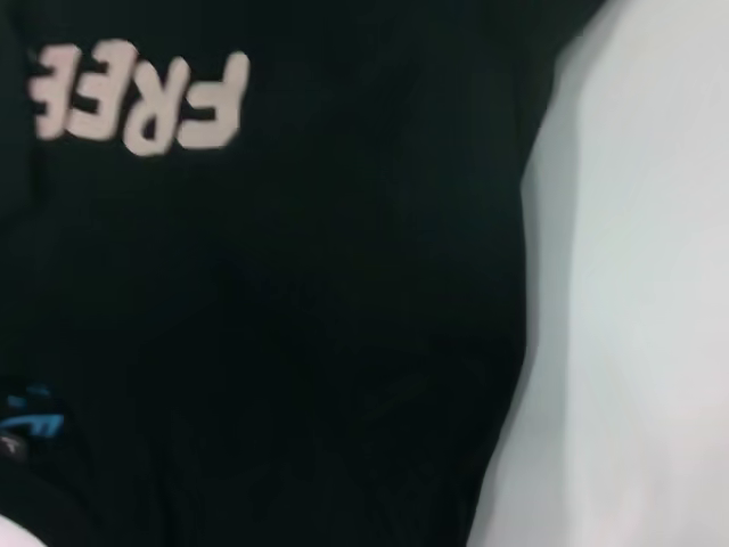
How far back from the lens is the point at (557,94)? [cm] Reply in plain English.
26.1 centimeters or so.
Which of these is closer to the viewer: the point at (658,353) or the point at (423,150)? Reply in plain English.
Should be the point at (658,353).
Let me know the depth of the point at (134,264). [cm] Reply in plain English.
It's about 33.0 centimeters away.
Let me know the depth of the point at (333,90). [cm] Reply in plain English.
30.4 centimeters or so.
